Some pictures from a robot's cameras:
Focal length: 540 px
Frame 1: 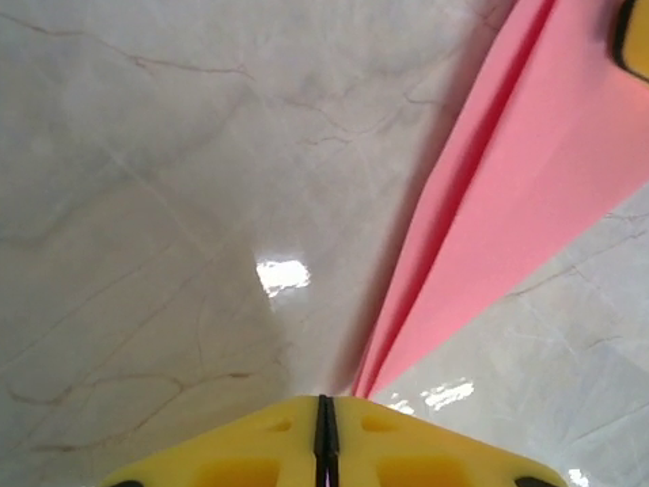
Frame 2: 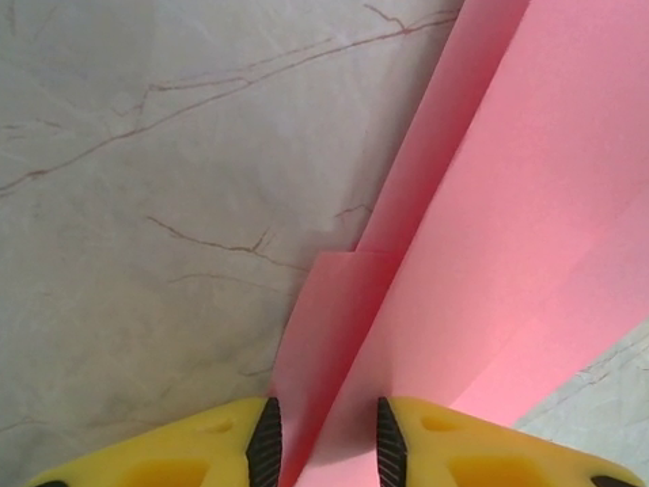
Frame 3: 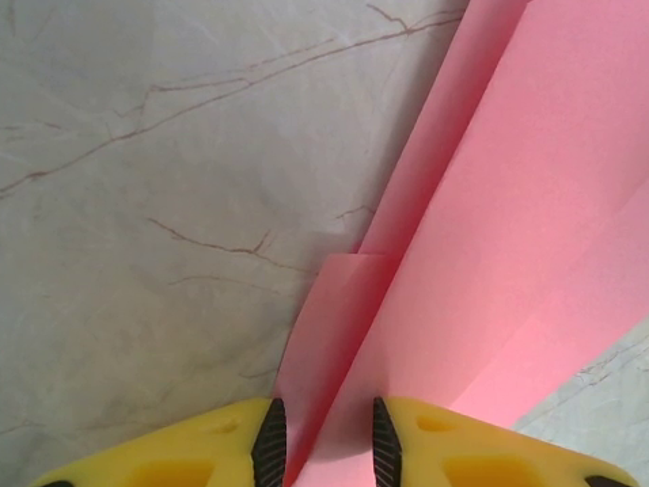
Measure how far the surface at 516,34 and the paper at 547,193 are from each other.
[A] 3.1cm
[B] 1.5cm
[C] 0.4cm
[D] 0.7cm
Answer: A
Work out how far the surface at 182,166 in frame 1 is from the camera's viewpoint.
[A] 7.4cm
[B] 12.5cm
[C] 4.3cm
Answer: A
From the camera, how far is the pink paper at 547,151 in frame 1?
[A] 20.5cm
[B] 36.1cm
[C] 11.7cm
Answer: C
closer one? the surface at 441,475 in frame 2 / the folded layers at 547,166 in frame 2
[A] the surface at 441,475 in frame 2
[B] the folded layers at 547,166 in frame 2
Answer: A
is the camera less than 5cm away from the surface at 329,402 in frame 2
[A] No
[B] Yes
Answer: A
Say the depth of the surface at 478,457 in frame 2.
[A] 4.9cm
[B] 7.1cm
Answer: B
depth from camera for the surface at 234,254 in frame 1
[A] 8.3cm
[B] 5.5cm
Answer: A
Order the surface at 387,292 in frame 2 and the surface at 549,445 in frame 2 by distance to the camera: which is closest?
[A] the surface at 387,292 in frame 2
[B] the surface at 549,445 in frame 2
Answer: B
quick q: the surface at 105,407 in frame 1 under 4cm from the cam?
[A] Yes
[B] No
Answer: B
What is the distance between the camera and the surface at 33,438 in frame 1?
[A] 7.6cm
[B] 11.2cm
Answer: A
